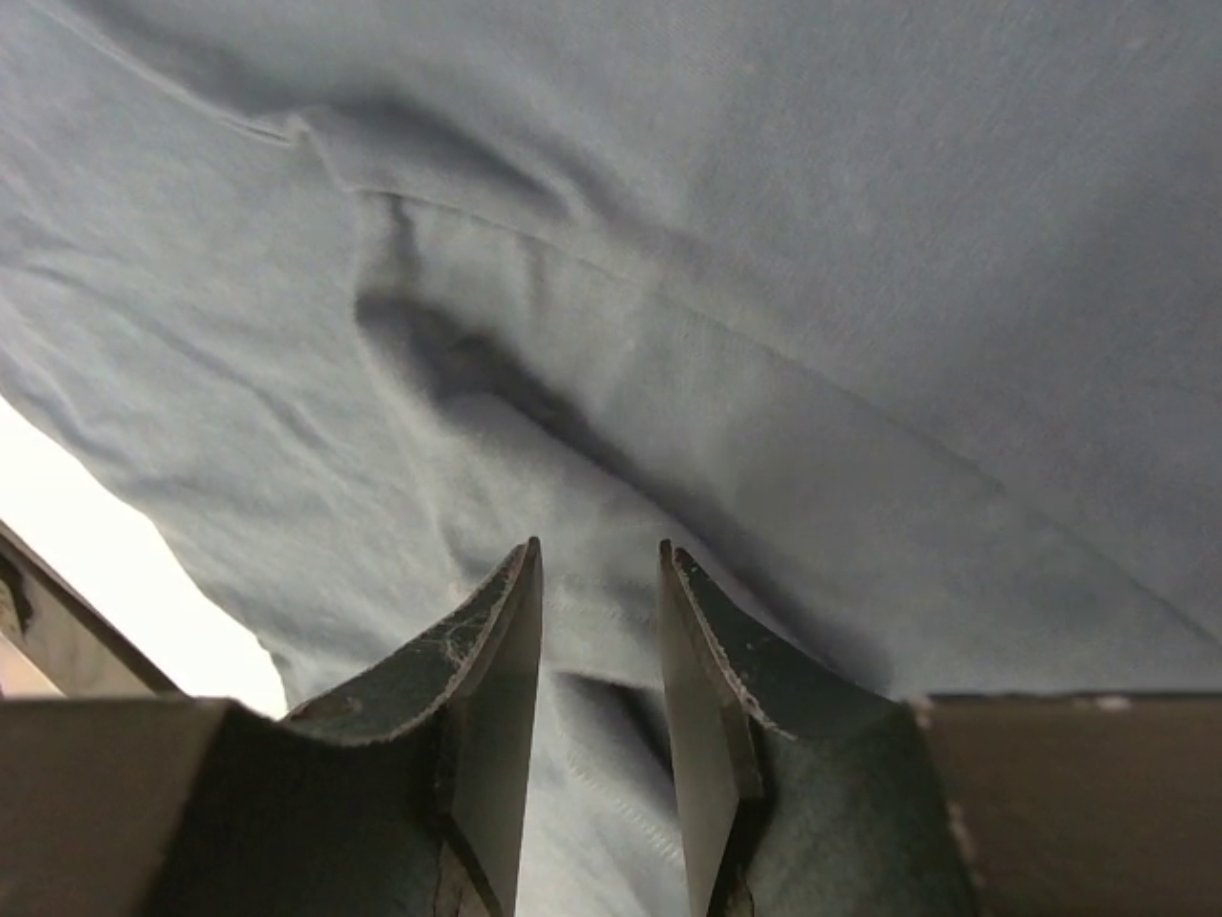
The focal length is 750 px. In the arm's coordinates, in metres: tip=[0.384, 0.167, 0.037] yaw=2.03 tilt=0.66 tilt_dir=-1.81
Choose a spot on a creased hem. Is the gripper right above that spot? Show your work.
Creased hem: pixel (480, 383)
Where the gripper would land: (630, 533)
Gap right in the image ≈ -0.041 m
Gap up in the image ≈ 0.025 m
Image right, in the arm's axes = (cos(yaw), sin(yaw)) = (cos(2.03), sin(2.03)) = (-0.443, 0.896)
Image up, in the arm's axes = (-sin(yaw), cos(yaw)) = (-0.896, -0.443)
Move = gap right × image right + gap up × image up = -0.041 × (-0.443, 0.896) + 0.025 × (-0.896, -0.443) = (-0.004, -0.048) m
Target = tip + move = (0.384, 0.167) + (-0.004, -0.048) = (0.380, 0.119) m
Length of the move = √((-0.004)² + (-0.048)²) = 0.048 m
Lined up (within 0.02 m)? 0.048 ≥ 0.02, so no
